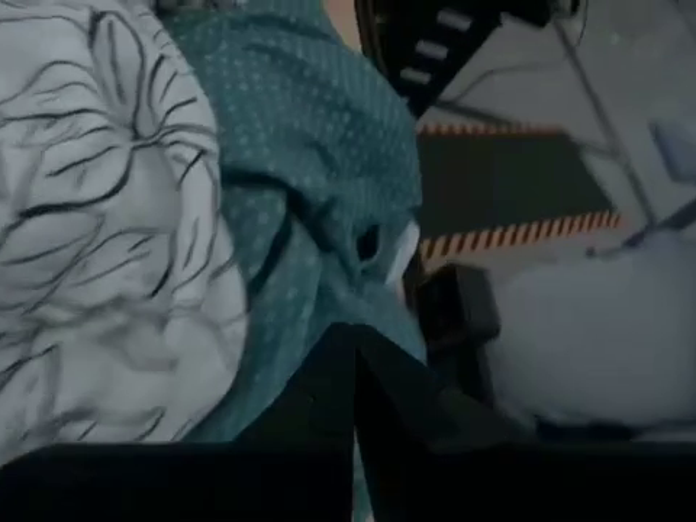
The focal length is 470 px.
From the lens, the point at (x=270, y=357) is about 17.6 centimetres away.
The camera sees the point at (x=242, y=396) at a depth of 17.0 centimetres.
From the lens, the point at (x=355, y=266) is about 21.3 centimetres away.
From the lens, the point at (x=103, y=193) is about 14.5 centimetres away.
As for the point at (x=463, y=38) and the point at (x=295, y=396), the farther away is the point at (x=463, y=38).
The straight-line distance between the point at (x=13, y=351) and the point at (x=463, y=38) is 62.8 centimetres.
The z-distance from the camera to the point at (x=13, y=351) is 14.8 centimetres.
